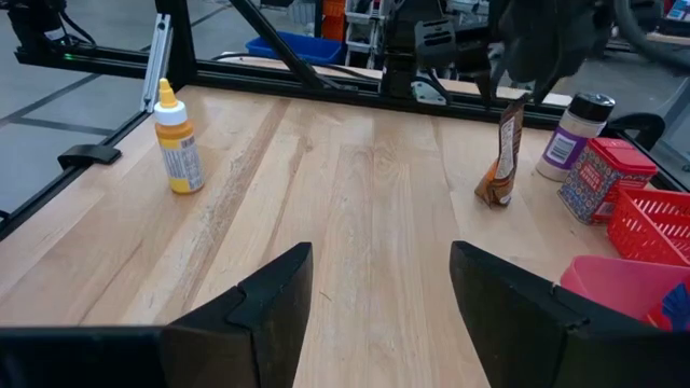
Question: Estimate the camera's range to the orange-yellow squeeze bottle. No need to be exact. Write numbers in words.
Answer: Three hundred twenty-seven millimetres.

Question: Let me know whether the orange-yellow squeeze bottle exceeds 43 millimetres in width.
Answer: Nope.

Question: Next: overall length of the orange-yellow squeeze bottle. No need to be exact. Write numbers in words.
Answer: One hundred sixteen millimetres.

